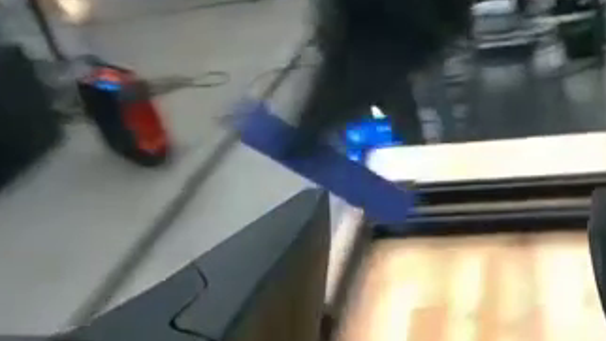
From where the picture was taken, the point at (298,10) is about 4647 millimeters away.
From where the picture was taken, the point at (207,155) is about 2983 millimeters away.
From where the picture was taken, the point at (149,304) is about 69 millimeters away.
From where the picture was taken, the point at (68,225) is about 2784 millimeters away.
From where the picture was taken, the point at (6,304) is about 2409 millimeters away.
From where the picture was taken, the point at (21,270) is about 2582 millimeters away.
